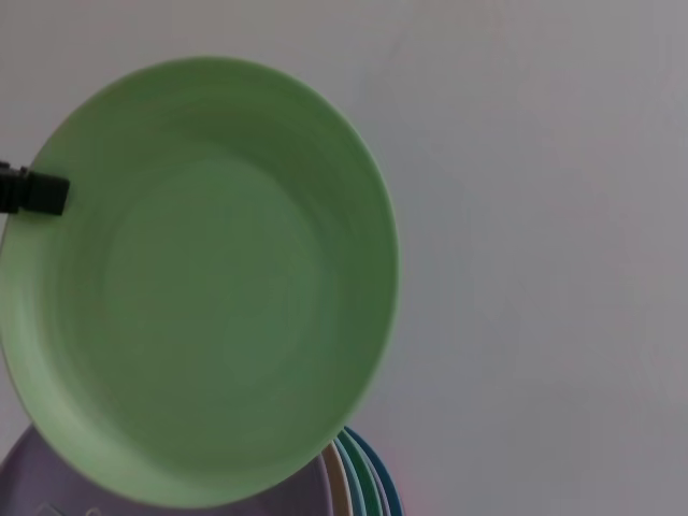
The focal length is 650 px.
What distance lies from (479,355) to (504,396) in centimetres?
3.7

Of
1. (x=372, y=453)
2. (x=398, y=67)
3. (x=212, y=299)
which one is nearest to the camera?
(x=212, y=299)

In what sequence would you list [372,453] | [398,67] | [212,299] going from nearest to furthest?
[212,299], [372,453], [398,67]

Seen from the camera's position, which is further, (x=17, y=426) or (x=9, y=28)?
(x=9, y=28)

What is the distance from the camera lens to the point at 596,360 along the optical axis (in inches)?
20.02

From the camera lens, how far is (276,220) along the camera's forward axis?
314 millimetres

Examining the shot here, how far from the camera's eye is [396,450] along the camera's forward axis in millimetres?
520

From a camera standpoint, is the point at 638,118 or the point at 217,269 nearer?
the point at 217,269

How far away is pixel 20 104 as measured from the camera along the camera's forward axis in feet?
2.228

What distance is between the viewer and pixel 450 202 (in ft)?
1.928

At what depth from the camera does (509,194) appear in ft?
1.897

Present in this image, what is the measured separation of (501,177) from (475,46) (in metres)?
0.148

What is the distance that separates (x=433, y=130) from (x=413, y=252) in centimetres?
12.6

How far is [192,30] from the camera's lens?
680mm

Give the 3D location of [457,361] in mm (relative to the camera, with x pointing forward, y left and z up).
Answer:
(534, -87, -84)

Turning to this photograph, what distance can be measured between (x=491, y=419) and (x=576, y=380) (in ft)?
0.237

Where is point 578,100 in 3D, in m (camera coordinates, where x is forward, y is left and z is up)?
(0.597, -0.207, 0.145)

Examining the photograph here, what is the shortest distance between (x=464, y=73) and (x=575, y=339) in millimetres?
279

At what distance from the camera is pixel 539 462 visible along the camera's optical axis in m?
0.492

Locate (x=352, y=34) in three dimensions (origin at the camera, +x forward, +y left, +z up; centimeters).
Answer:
(67.5, -0.1, 23.2)

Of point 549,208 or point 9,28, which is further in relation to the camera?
point 9,28

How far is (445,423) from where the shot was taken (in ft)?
1.701

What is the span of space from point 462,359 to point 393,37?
339 mm
